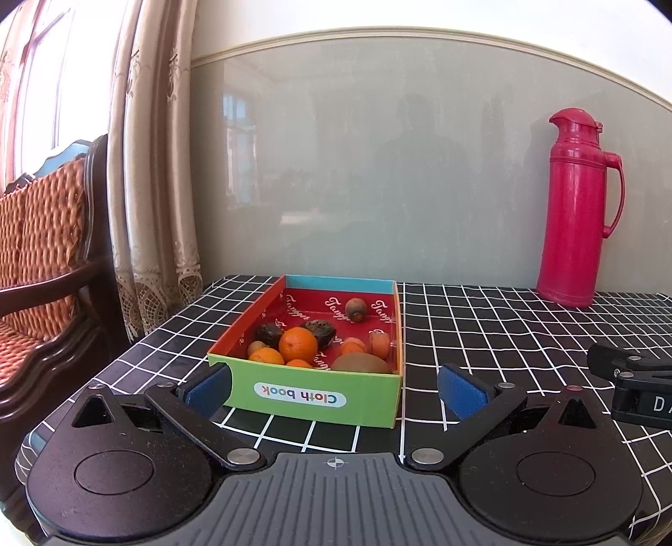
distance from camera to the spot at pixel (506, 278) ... 0.608 m
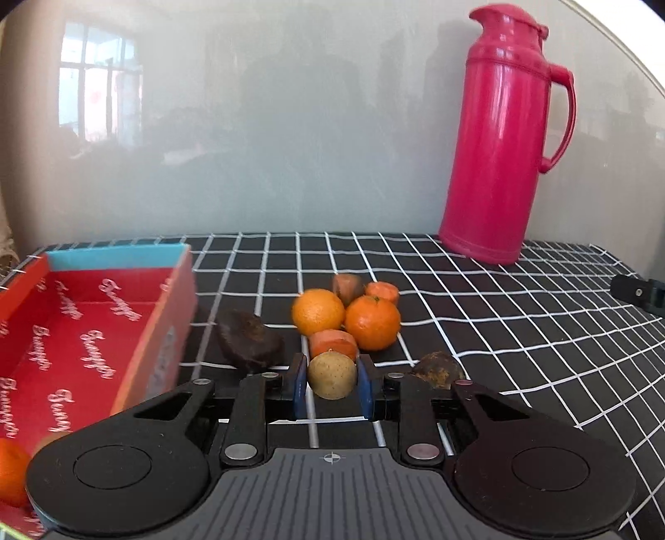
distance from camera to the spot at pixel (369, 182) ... 0.447 m
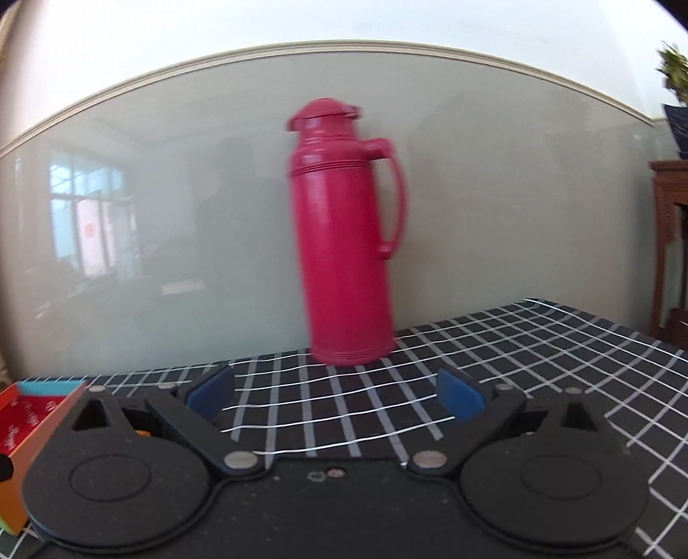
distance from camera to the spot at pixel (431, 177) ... 0.541 m
